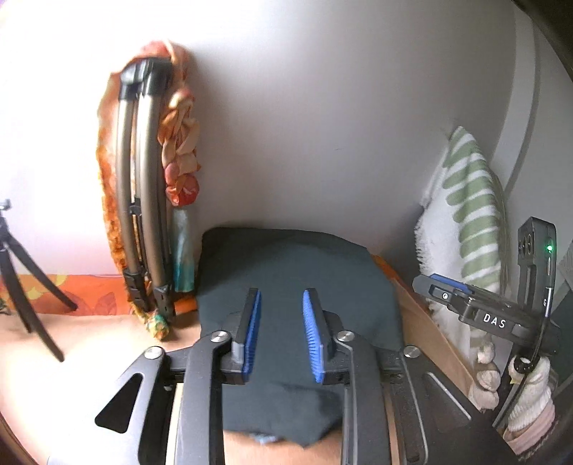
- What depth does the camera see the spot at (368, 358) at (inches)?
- 2.5 in.
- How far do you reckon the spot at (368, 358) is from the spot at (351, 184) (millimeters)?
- 334 mm.
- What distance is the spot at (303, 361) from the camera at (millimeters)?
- 191 mm.
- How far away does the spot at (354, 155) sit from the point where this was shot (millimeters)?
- 320 mm.
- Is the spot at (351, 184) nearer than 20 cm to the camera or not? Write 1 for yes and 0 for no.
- 0
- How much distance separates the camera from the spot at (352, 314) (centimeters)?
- 23.3 cm.
